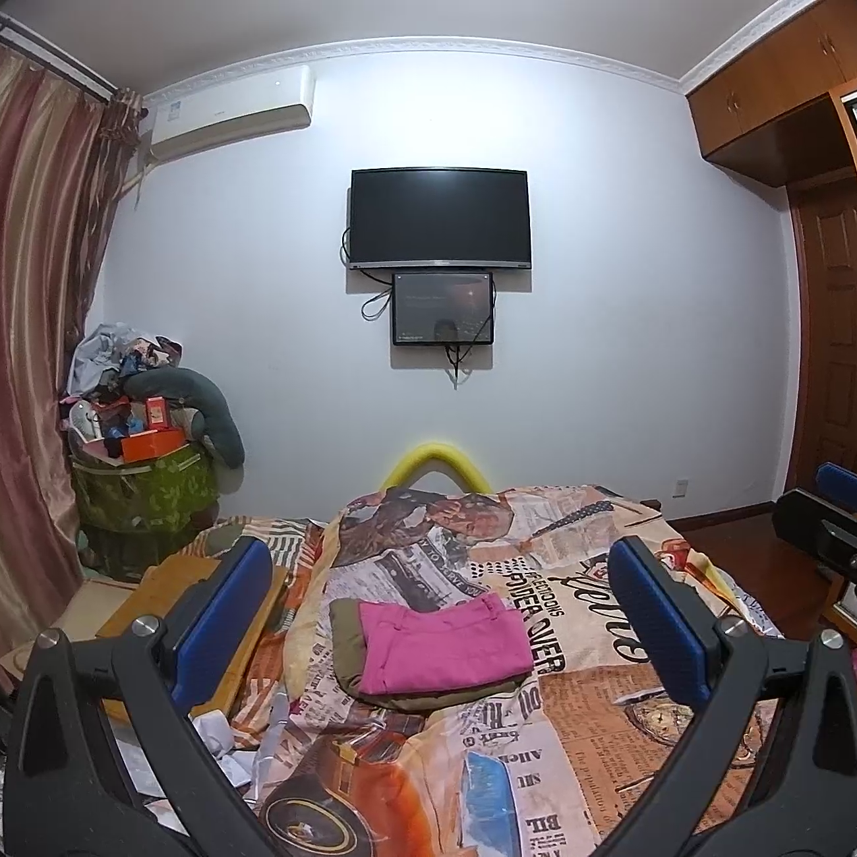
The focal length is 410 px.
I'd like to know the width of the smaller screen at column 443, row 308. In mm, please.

roughly 404 mm

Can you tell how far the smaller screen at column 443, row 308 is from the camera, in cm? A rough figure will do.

I'd estimate 153 cm.

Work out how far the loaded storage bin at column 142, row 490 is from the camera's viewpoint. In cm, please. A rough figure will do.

Somewhere near 120 cm.

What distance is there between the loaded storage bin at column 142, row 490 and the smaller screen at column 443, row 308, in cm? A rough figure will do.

About 136 cm apart.

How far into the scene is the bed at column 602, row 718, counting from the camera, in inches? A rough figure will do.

It's about 14 in away.

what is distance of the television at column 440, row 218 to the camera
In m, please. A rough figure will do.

About 1.47 m.

